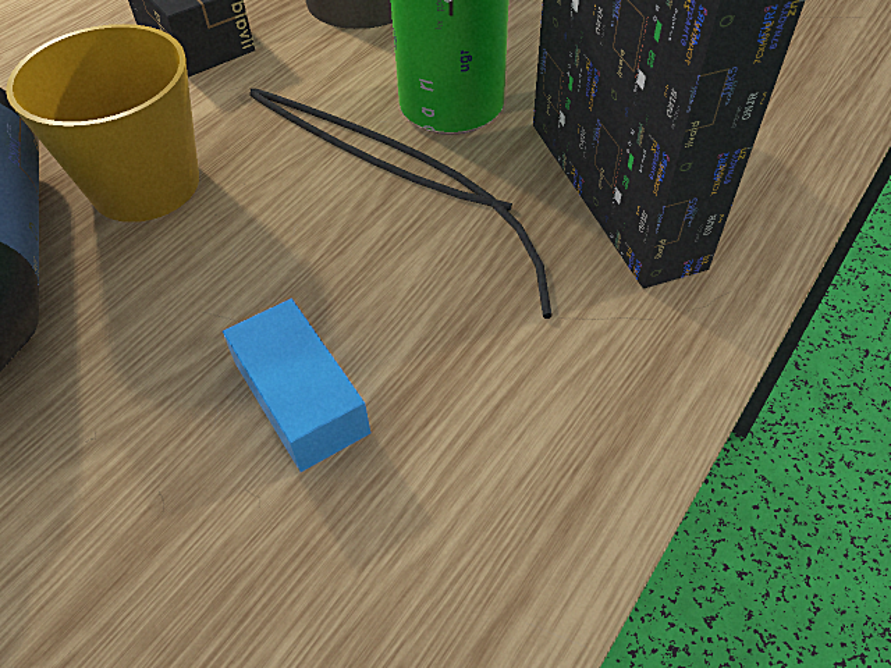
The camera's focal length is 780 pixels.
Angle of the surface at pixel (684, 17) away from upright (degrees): 0
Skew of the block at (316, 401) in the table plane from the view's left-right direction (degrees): 57
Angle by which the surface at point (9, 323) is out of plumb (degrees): 5
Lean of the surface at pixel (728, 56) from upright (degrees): 0
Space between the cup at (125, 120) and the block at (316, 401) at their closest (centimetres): 11.2
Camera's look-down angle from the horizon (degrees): 52
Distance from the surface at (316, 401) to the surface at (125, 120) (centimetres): 17.1
